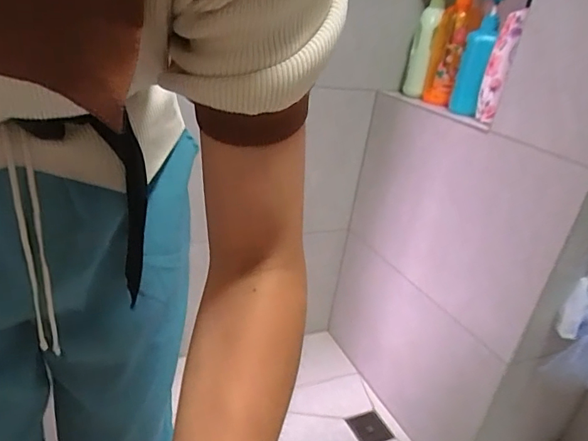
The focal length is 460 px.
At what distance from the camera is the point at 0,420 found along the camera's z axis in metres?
0.47

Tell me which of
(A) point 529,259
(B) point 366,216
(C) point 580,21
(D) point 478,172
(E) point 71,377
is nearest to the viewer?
(E) point 71,377

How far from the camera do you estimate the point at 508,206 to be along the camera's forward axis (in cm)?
85.7

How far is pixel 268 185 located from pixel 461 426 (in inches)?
39.30

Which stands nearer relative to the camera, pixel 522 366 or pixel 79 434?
pixel 79 434

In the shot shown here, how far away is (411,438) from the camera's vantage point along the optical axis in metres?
1.17

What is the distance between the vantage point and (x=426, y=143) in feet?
3.57

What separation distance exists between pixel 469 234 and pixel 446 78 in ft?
1.19

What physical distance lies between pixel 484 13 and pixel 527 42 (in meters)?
0.19

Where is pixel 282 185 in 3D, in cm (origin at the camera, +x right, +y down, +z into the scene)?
(-0.7, -2.0, 27.3)

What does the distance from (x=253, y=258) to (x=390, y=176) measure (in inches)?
37.55

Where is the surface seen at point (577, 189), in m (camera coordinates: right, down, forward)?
(0.442, -0.048, 0.733)

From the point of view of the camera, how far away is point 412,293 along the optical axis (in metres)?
1.14

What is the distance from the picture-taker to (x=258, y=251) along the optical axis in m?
0.28

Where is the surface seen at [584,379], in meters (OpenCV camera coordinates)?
(0.530, 0.291, 0.833)

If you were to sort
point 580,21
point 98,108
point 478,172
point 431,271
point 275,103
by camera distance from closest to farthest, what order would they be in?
point 98,108 < point 275,103 < point 580,21 < point 478,172 < point 431,271

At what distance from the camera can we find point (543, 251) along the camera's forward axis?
798 mm

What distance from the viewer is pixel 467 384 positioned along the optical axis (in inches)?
39.95

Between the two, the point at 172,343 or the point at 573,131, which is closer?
the point at 172,343

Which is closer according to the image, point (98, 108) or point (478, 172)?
point (98, 108)

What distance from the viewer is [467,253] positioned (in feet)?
3.14

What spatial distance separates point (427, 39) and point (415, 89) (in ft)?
0.36

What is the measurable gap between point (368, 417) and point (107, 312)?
37.67 inches
